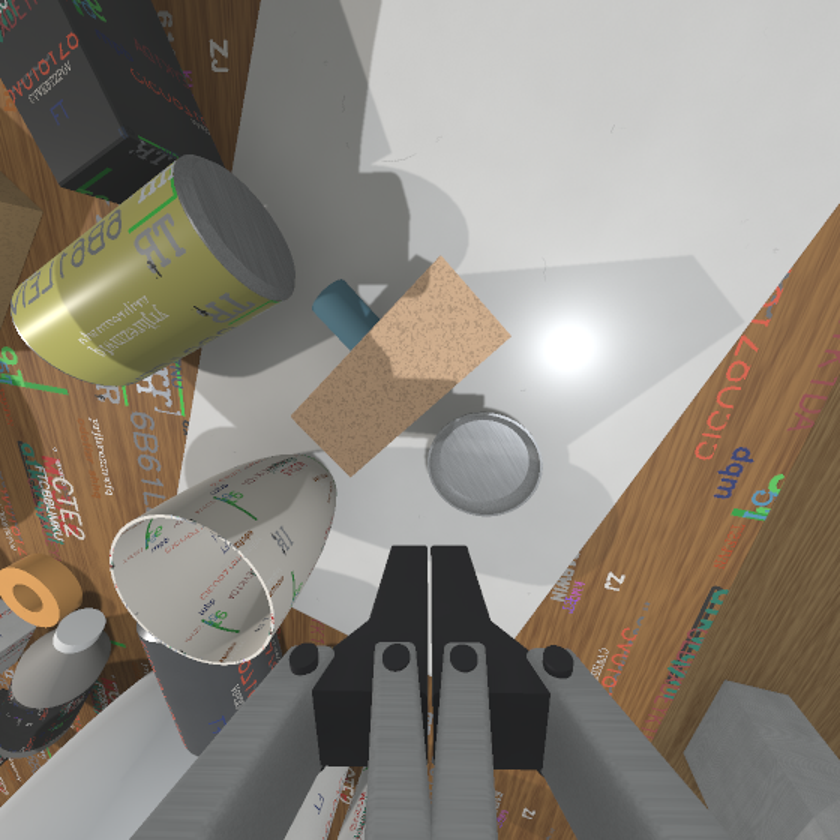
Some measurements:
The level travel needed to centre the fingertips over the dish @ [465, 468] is 2.5cm.
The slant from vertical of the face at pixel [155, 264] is 77°.
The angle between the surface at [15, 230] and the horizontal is 90°.
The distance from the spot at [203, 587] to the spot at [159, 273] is 16.1cm.
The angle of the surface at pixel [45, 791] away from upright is 1°.
